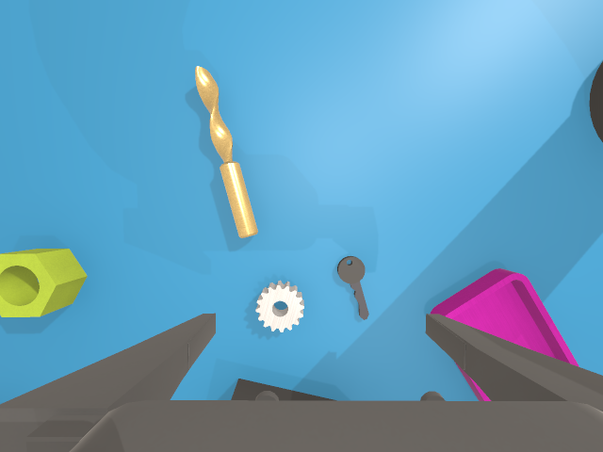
Please compute the straight-line distance between the gear at (275, 314) and the point at (558, 57). Use a full sentence.
distance from the gear at (275, 314) to the point at (558, 57) is roughly 25.9 centimeters
Between the point at (97, 98) and the nut at (52, 277), what's the distance? Use a full sentence.
The nut at (52, 277) lies at a distance from the point at (97, 98) of about 11.7 centimeters.
For this image, determine the depth of the point at (455, 219). Use a full sentence.
Looking through the camera, the point at (455, 219) is about 15.8 centimeters away.
Tell me how far it is between the key at (353, 279) and the tray at (506, 315). Use a full sentence.
As the crow flies, the key at (353, 279) to the tray at (506, 315) is 11.3 centimeters.
